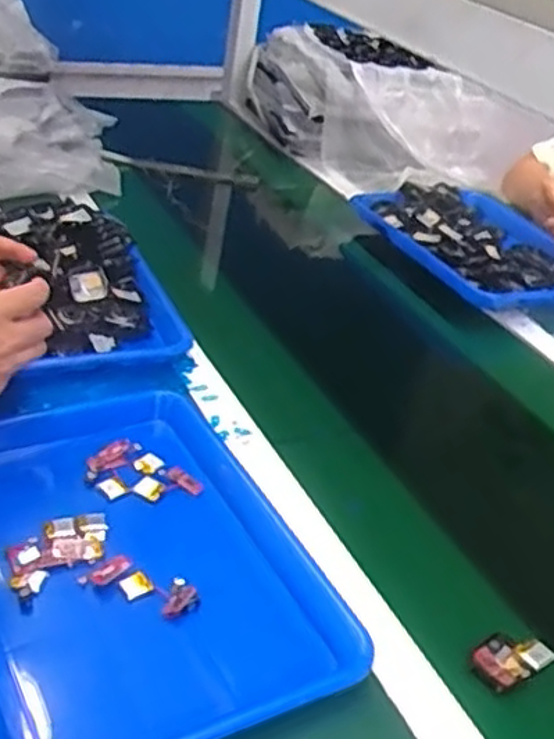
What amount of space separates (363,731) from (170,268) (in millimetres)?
864

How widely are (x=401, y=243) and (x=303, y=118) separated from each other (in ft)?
1.146

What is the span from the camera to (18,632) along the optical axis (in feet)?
1.803

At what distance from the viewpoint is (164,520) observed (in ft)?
2.158

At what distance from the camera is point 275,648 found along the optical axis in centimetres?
56.0

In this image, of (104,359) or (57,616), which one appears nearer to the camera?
(57,616)

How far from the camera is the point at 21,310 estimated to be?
0.638 meters

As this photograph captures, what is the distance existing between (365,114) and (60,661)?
1063 mm

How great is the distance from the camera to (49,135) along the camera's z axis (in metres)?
1.114

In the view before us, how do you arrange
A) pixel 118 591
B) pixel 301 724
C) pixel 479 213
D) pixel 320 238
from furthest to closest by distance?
pixel 320 238, pixel 479 213, pixel 118 591, pixel 301 724

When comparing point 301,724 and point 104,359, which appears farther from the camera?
point 104,359

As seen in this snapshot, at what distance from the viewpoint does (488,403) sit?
1643mm

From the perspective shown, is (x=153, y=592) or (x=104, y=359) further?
(x=104, y=359)

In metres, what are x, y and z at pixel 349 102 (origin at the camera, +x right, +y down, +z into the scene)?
(0.114, -0.423, 1.356)

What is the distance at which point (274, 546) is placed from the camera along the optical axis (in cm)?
63.8

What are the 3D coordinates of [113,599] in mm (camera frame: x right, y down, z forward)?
(-113, 158, 585)

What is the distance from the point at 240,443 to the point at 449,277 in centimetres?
42.9

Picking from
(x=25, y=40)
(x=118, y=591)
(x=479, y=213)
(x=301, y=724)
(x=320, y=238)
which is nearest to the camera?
(x=301, y=724)

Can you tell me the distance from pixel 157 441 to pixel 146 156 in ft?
2.217

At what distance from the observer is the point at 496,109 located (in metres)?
1.404

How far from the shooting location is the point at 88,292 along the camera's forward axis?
0.870 meters

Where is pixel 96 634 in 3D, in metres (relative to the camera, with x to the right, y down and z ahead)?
(-0.120, 0.176, 0.566)

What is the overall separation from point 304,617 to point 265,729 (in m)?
0.083
